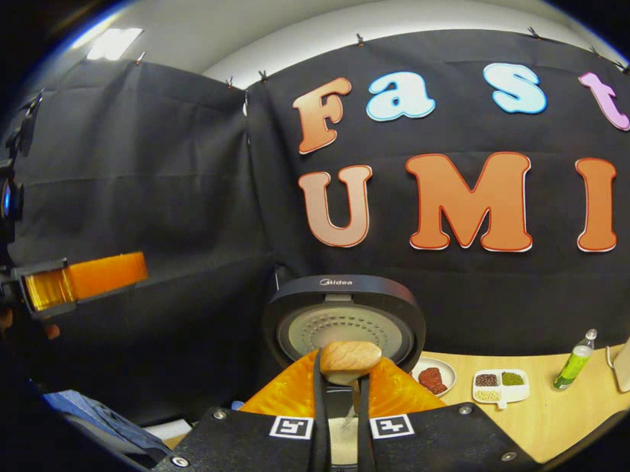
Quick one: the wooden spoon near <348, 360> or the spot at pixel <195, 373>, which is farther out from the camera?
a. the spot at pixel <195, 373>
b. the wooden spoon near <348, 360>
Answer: a
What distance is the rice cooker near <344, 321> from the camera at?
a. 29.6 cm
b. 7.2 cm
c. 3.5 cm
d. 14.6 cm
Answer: a
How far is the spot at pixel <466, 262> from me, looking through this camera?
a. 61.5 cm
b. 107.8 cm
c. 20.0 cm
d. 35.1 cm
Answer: a
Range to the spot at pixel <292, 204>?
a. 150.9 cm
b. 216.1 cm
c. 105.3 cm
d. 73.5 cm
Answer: c
